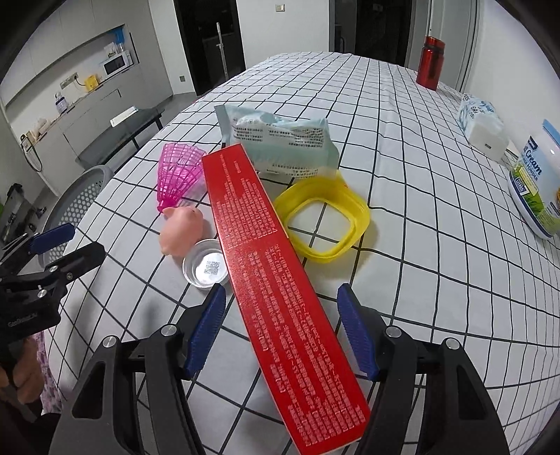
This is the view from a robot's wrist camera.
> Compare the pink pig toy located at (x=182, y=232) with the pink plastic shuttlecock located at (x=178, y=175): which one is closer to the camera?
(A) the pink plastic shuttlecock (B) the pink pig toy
(B) the pink pig toy
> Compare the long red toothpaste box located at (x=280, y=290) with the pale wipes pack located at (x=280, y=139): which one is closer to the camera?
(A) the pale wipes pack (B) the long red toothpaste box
(B) the long red toothpaste box
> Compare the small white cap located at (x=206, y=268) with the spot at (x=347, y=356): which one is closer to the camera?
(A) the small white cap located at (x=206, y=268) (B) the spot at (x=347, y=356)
(B) the spot at (x=347, y=356)
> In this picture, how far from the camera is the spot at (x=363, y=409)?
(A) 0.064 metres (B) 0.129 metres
(A) 0.064 metres
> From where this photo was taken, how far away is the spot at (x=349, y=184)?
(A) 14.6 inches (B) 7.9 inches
(B) 7.9 inches
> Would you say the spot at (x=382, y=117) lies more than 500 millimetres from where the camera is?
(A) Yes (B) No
(B) No
